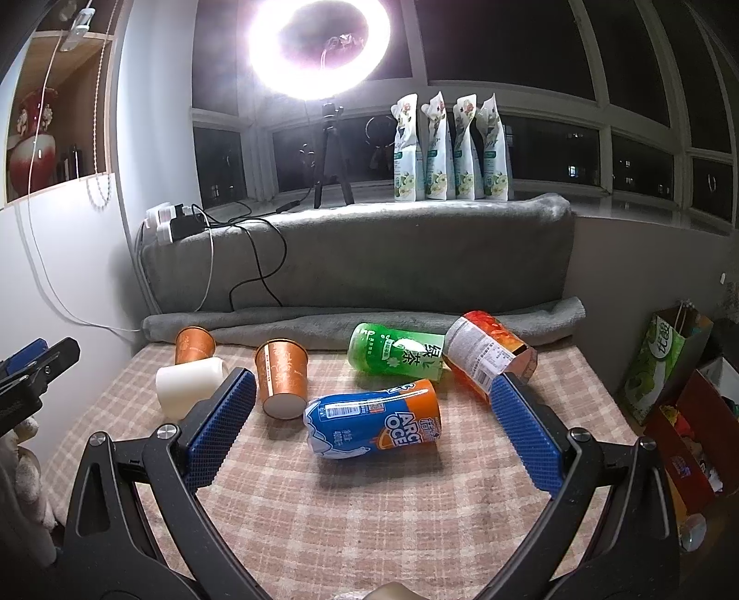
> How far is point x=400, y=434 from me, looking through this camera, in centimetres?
Its depth is about 23.3 cm.
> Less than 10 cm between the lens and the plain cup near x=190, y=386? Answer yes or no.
no
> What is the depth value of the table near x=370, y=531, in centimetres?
Looks like 17.4 cm.
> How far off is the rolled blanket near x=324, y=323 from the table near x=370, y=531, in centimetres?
About 30.1 cm apart.
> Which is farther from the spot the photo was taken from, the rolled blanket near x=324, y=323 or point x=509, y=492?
Probably the rolled blanket near x=324, y=323.
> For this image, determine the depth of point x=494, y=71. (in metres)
It's about 0.840 m away.
